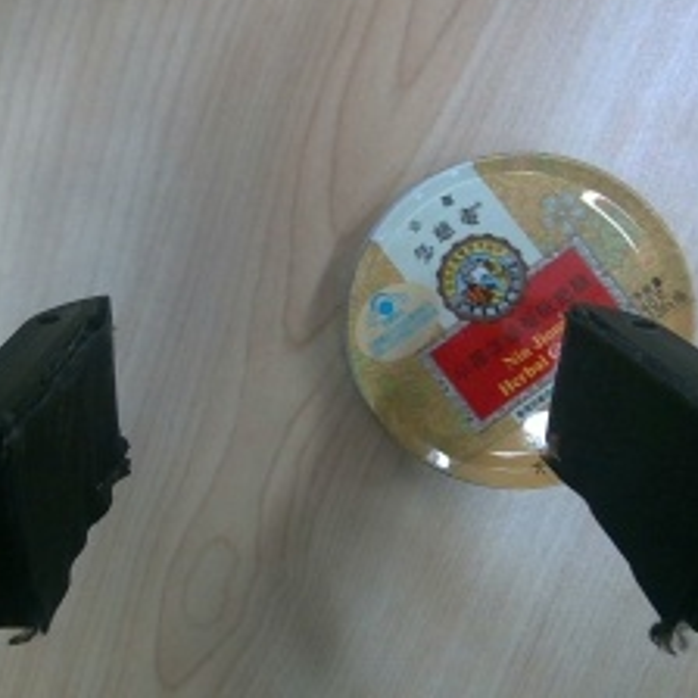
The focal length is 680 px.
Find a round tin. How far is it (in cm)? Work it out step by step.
Position in the image: (518, 238)
Edge pixels: (394, 432), (621, 183)
Apparent size = sqrt((621 - 394)^2 + (432 - 183)^2) = 337 px
Real size ≈ 6.8 cm
Distance from the camera = focal length * real size / apparent size = 680 * 6.8 / 337 = 13.7 cm
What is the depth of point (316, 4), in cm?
16.2
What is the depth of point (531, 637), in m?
0.17
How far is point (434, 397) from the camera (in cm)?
14.2
